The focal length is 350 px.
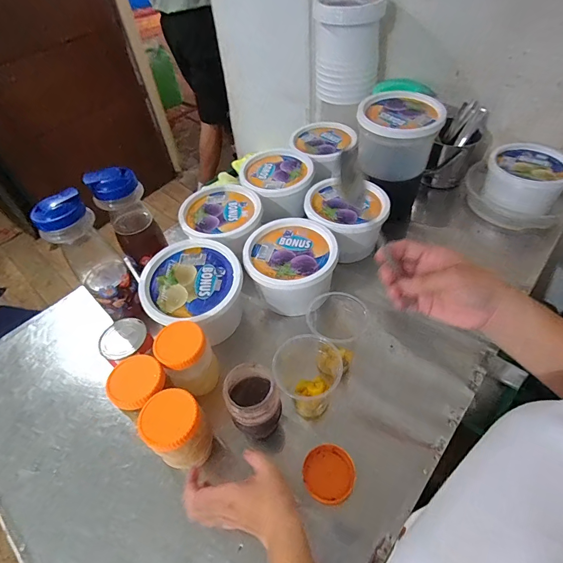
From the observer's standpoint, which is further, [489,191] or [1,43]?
[1,43]

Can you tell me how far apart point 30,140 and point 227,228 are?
198.6 cm

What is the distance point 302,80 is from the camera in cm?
124.9

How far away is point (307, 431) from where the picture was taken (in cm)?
55.1

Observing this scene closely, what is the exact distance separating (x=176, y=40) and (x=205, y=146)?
60.5 centimetres

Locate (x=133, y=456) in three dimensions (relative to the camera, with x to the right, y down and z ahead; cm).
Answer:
(-22.7, 26.9, 54.4)

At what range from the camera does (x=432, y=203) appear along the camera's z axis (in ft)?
3.163

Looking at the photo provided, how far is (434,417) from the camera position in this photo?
0.545m

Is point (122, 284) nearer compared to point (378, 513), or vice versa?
point (378, 513)

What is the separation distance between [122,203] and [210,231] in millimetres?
176

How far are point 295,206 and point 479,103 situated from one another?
60.0cm

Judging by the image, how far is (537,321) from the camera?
33.6 centimetres

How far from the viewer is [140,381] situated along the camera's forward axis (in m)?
0.472

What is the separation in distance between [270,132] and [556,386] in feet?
5.189

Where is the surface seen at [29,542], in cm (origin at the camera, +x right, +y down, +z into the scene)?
(-33.8, 35.1, 48.1)

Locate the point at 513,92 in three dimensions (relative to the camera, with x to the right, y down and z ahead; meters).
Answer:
(0.609, -0.496, 0.893)

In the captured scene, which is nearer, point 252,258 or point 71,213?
point 71,213

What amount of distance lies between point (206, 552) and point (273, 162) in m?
0.782

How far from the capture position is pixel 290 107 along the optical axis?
1.427 metres

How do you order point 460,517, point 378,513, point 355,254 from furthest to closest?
point 355,254 > point 378,513 > point 460,517

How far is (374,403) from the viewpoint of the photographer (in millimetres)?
580

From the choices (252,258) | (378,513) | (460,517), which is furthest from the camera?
(252,258)

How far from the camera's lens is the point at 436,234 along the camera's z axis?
2.927 feet
